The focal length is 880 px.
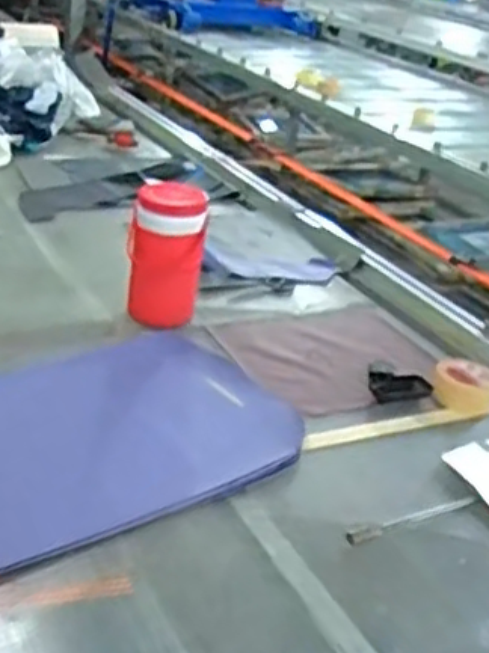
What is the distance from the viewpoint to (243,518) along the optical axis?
4.010 ft

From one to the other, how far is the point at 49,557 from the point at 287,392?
1.844ft

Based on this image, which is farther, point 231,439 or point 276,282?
point 276,282

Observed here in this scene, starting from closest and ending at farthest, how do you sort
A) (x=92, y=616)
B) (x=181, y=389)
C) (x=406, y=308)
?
(x=92, y=616) → (x=181, y=389) → (x=406, y=308)

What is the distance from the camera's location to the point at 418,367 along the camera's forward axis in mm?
1634

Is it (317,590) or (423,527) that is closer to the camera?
(317,590)

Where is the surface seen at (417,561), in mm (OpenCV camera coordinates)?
(222, 303, 1194)

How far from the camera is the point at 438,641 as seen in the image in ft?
3.524

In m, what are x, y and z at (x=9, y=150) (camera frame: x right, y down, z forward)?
(-0.702, -0.528, 2.547)

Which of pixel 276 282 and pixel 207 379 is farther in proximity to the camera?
pixel 276 282

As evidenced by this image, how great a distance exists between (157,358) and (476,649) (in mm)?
696

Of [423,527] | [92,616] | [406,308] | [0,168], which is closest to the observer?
[92,616]

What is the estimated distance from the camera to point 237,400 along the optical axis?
1454mm

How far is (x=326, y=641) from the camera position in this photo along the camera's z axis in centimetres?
104.6

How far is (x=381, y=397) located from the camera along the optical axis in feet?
5.136

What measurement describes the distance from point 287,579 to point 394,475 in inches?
11.37

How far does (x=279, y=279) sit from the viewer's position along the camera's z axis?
6.484ft

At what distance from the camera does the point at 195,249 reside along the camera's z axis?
164.6 cm

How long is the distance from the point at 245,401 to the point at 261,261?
0.681 m

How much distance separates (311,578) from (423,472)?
12.31 inches

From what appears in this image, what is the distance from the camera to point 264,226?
7.367ft

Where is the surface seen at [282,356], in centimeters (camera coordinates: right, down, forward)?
(6.9, 5.4, 163.4)

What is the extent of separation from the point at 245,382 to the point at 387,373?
0.267m
